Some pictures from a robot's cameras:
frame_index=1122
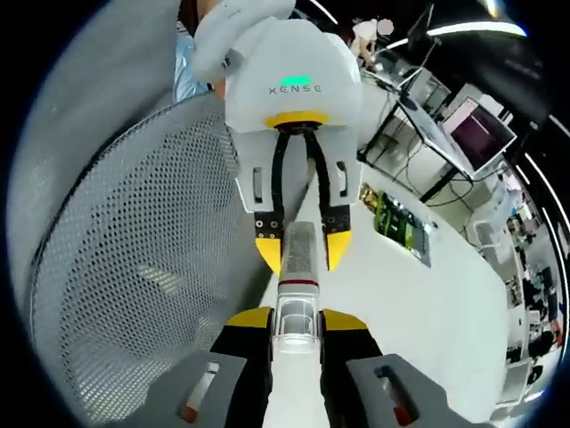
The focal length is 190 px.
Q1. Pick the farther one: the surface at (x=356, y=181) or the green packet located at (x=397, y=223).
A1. the green packet located at (x=397, y=223)

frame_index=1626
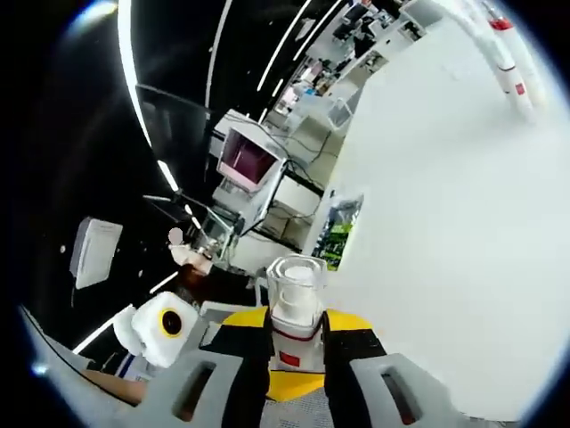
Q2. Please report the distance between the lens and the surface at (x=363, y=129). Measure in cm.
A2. approx. 51.0 cm

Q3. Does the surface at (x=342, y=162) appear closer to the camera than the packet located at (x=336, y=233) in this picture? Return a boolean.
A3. false

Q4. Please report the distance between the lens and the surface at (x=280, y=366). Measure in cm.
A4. approx. 10.4 cm

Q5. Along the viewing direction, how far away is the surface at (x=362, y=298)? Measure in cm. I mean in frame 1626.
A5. approx. 23.7 cm

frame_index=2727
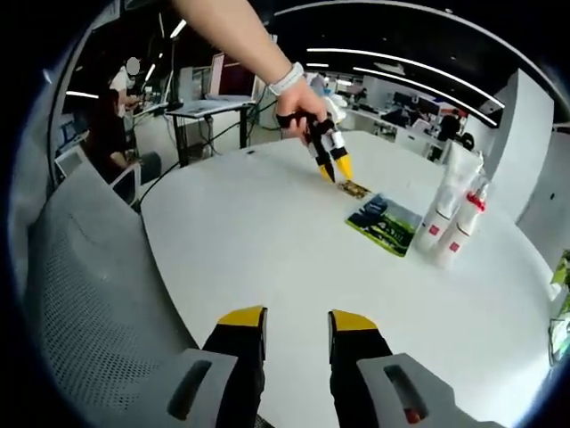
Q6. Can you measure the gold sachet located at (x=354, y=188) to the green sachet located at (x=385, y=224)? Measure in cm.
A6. approx. 12.3 cm

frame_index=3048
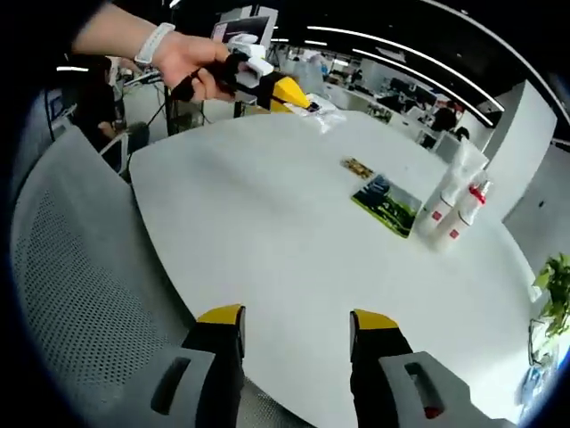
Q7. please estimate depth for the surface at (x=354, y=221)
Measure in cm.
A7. approx. 26.6 cm

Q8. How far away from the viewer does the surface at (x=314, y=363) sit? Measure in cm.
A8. approx. 13.3 cm

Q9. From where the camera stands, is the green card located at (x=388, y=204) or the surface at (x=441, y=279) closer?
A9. the surface at (x=441, y=279)

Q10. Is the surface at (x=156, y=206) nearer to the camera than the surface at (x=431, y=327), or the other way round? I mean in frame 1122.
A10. the surface at (x=156, y=206)

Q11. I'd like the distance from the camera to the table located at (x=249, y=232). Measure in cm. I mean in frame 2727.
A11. approx. 26.7 cm

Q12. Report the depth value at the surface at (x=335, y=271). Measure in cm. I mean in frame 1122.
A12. approx. 23.3 cm

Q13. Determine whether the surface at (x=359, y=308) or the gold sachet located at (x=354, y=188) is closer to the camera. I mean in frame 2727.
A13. the surface at (x=359, y=308)

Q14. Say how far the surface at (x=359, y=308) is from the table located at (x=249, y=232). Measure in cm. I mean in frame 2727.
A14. approx. 18.0 cm

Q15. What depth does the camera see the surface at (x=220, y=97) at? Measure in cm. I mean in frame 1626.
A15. approx. 322.5 cm

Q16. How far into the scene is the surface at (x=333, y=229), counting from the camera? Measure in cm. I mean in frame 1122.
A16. approx. 14.7 cm

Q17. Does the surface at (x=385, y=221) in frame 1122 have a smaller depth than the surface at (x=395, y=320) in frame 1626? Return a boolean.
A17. false

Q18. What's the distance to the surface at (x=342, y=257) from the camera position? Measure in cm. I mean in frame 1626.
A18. approx. 32.3 cm

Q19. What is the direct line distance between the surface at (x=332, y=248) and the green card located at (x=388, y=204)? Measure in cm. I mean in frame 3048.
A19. approx. 16.1 cm

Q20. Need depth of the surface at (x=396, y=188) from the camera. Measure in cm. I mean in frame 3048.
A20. approx. 36.0 cm

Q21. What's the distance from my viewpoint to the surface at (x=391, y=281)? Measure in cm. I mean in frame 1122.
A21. approx. 25.2 cm

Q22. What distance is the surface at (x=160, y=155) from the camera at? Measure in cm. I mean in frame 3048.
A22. approx. 28.3 cm

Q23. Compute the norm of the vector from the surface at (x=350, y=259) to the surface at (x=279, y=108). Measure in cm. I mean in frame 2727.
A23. approx. 28.0 cm

